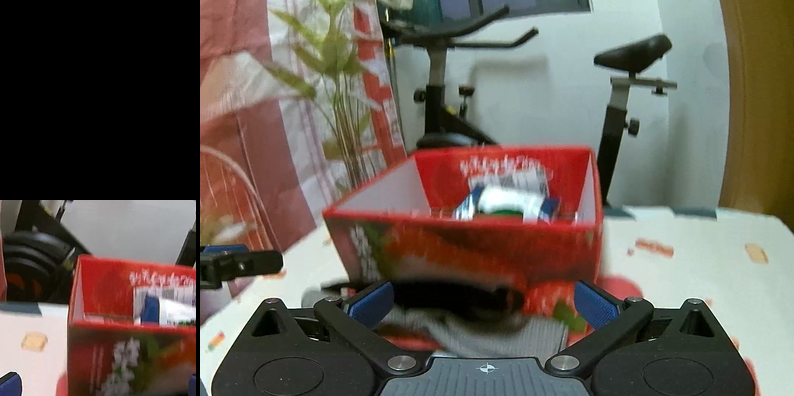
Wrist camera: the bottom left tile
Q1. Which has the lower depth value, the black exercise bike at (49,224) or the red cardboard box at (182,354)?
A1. red cardboard box

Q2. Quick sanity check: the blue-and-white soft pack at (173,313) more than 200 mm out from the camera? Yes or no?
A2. Yes

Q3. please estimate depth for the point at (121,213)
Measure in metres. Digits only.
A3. 1.087

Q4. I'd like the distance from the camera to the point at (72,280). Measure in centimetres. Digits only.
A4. 89.1

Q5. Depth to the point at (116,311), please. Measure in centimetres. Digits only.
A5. 48.0

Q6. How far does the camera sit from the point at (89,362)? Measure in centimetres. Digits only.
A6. 26.2

